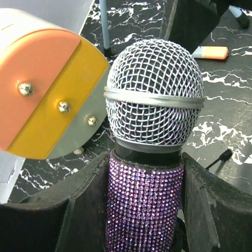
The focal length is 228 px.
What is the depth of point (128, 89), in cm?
10.3
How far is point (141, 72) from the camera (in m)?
0.103
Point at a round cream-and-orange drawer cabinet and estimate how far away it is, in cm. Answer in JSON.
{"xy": [30, 89], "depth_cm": 32.1}
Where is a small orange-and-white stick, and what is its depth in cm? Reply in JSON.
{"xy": [210, 51], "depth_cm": 43.2}
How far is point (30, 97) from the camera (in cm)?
34.1
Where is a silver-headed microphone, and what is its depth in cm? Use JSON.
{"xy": [155, 100], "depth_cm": 10.0}
